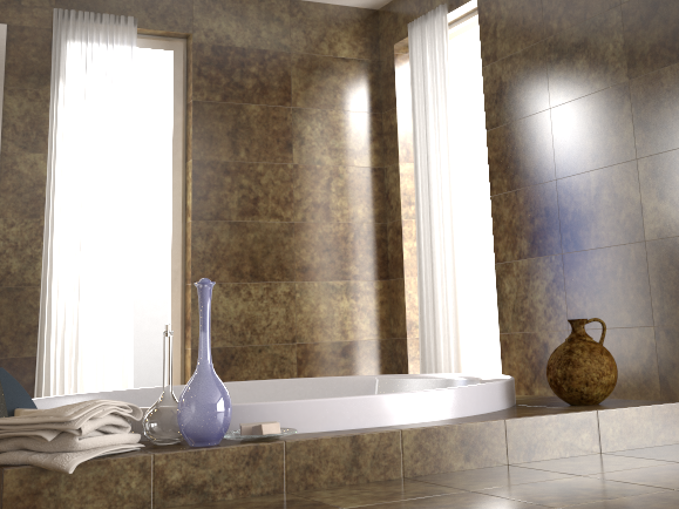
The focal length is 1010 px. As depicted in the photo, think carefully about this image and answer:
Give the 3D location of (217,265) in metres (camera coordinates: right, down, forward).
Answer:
(-0.70, 0.05, 6.02)

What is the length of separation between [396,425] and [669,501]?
93cm

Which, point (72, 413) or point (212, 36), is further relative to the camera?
point (212, 36)

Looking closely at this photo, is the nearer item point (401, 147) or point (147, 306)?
point (401, 147)

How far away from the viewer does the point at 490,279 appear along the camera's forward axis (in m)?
6.28

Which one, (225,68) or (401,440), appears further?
(225,68)

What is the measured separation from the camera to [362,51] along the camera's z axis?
21.5 feet

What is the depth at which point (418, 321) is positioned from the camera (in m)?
6.31

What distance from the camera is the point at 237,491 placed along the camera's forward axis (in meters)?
2.63

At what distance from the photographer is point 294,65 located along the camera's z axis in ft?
20.8

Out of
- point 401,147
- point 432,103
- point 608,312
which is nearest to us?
point 608,312

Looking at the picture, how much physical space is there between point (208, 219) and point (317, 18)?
1499 millimetres

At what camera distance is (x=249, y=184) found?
20.1 ft

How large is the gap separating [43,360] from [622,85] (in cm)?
326

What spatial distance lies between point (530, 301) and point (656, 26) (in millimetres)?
1556

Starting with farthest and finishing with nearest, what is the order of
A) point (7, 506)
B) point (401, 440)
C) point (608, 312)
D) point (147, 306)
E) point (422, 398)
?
point (147, 306)
point (608, 312)
point (422, 398)
point (401, 440)
point (7, 506)

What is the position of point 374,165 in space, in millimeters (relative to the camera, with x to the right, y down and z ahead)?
(226, -570, 6506)

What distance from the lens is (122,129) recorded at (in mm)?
5832

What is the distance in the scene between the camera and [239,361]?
6.03m

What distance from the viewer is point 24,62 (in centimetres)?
564

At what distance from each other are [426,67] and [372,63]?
27.4 inches

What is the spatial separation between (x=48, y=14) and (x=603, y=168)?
322 centimetres

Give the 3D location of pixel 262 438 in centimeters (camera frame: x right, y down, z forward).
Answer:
(-19, 45, 267)
